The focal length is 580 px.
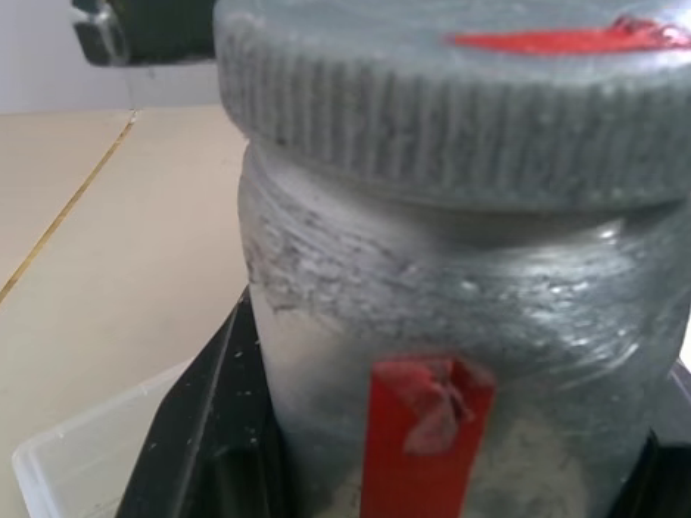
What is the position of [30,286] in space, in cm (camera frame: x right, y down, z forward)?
(-19.8, 1.7, 36.8)

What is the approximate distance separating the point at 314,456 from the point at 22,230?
0.43m

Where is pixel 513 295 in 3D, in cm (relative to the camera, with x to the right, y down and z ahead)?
(1.5, 0.3, 5.1)

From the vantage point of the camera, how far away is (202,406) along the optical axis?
6.4 cm

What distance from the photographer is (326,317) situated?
0.06 meters

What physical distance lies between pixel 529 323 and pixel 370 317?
0.01m

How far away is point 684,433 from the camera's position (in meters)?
0.06

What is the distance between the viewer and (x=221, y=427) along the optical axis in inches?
2.41

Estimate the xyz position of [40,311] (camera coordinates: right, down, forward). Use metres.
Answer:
(-0.180, 0.031, 0.348)

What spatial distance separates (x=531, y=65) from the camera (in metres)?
0.05

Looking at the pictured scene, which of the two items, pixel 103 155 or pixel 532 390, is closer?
pixel 532 390

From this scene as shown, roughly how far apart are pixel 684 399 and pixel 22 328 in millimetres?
352

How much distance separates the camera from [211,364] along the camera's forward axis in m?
0.07

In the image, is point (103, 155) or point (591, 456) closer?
point (591, 456)

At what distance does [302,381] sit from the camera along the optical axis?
2.28 inches

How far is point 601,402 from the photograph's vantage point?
0.179ft

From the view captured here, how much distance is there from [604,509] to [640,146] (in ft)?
0.13

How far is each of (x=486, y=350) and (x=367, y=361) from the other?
11 millimetres

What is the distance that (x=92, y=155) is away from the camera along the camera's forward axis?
0.53m

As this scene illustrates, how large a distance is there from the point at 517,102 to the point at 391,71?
0.01 metres
